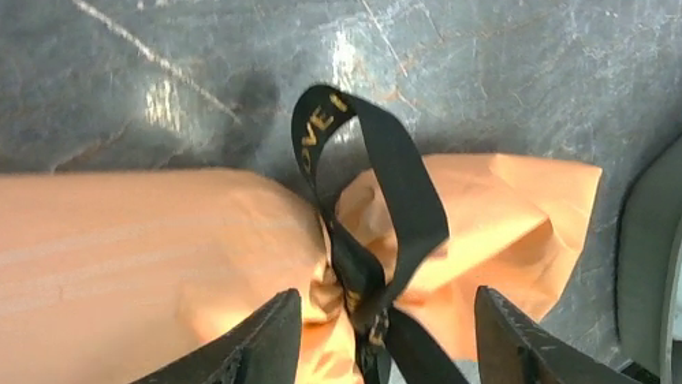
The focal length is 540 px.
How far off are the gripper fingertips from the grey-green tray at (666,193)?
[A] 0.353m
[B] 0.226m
A
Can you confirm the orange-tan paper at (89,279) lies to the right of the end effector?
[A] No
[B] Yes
A
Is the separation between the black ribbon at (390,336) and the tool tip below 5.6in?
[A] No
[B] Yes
B
